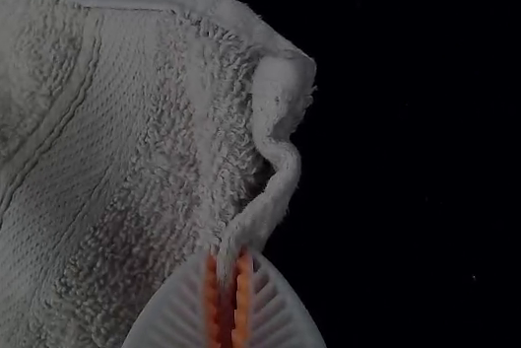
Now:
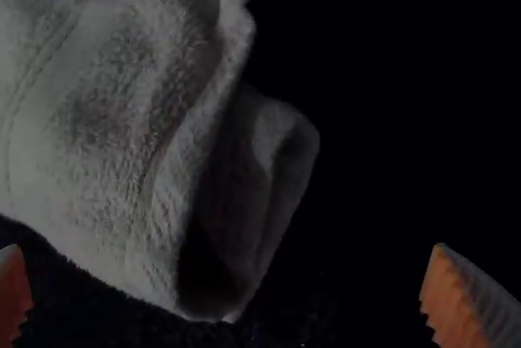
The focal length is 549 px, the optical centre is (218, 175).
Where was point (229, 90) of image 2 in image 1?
moved
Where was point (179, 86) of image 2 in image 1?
moved
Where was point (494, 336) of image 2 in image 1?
on the gripper
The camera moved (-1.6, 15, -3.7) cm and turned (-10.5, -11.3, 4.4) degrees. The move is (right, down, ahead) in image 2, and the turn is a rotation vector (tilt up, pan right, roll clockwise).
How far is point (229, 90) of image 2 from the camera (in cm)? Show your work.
Same point in image 1: it moved, so can't triangulate
Depth ≈ 14.0 cm
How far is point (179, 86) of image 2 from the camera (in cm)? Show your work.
Same point in image 1: it moved, so can't triangulate
Depth ≈ 14.5 cm
